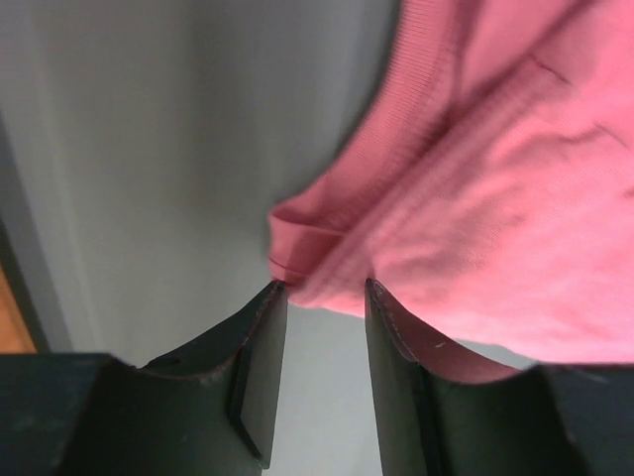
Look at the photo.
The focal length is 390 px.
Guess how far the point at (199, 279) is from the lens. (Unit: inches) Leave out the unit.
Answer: 7.1
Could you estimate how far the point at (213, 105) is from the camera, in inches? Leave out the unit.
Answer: 5.2
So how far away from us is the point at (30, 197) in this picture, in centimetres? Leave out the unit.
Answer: 15.7
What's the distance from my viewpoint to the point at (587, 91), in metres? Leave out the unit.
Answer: 0.110
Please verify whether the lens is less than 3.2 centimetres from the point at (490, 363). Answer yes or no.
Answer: No.
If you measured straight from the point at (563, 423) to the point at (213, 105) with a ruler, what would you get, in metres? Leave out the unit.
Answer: 0.132
